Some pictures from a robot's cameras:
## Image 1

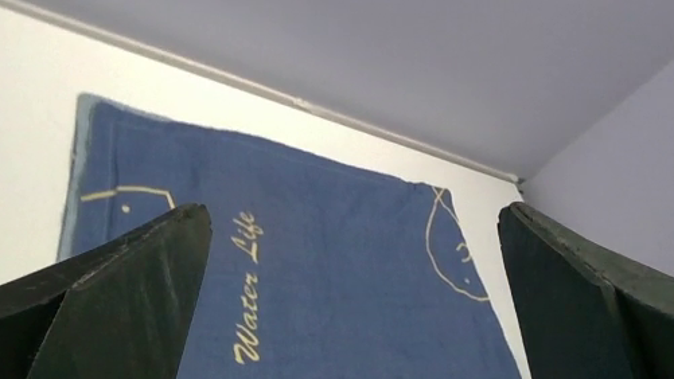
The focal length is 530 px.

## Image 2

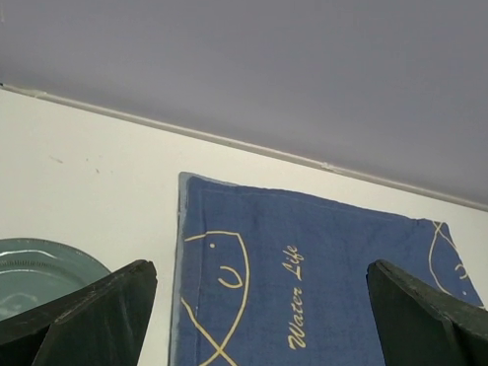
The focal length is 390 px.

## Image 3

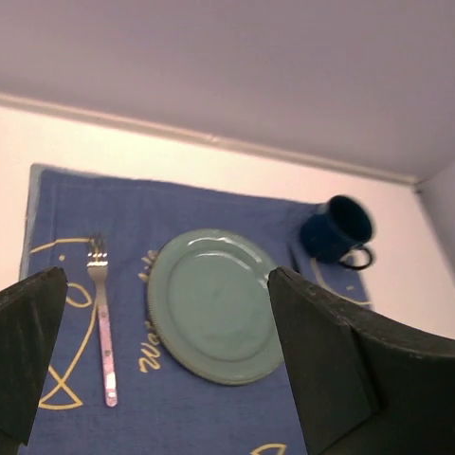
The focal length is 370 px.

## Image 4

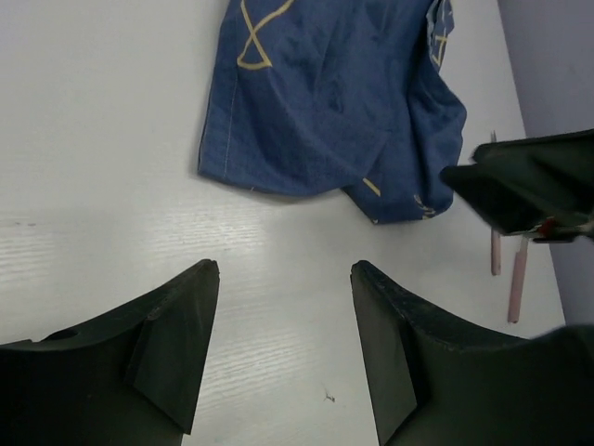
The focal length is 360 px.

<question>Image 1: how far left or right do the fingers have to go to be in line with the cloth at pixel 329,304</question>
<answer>Left 41 mm.</answer>
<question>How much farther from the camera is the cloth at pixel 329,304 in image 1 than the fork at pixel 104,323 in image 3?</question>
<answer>111 mm.</answer>
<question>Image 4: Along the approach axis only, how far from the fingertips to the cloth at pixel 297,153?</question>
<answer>Approx. 156 mm.</answer>
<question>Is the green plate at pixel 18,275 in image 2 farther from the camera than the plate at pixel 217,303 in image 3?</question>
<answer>No.</answer>
